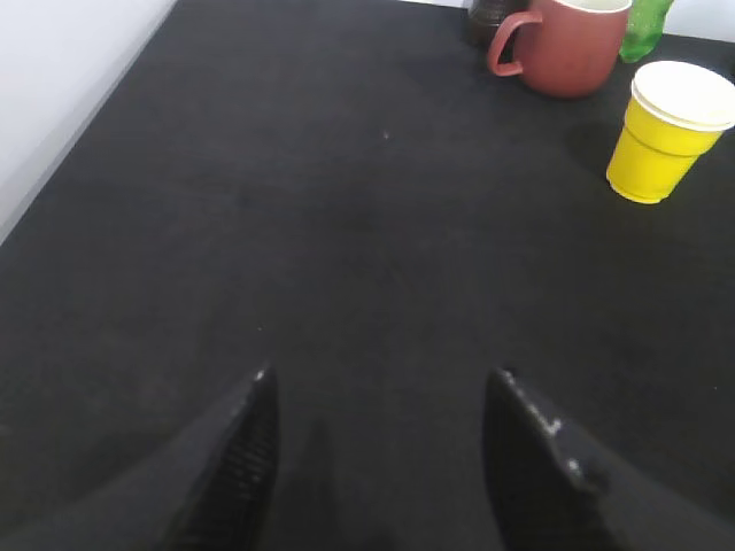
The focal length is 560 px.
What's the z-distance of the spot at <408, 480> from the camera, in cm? 25.5 centimeters
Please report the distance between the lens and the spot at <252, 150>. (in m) 0.404 meters
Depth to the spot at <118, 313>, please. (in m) 0.305 meters
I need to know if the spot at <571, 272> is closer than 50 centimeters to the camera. yes
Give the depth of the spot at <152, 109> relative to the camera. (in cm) 42.9 centimeters
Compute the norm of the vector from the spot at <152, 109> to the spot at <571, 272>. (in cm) 32.2 centimeters
